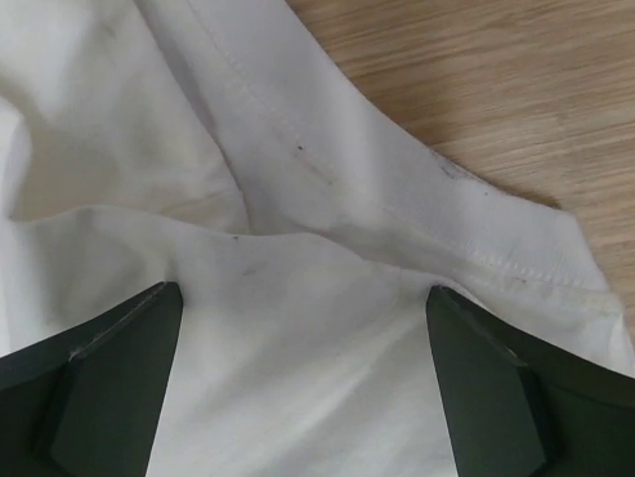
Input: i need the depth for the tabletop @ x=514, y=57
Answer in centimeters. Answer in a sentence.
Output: Along the camera's viewing axis, the tabletop @ x=514, y=57 is 13.4 cm out.
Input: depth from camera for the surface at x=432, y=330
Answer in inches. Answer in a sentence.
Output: Seen from the camera, the surface at x=432, y=330 lies at a depth of 5.8 in.
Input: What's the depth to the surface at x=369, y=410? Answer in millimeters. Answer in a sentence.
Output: The distance from the camera to the surface at x=369, y=410 is 160 mm.
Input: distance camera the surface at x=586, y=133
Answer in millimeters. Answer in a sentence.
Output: Measured from the camera, the surface at x=586, y=133 is 137 mm away.
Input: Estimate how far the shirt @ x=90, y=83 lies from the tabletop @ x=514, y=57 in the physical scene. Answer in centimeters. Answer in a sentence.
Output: The vector from the tabletop @ x=514, y=57 to the shirt @ x=90, y=83 has a length of 11.8 cm.
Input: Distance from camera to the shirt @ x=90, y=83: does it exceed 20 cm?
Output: No
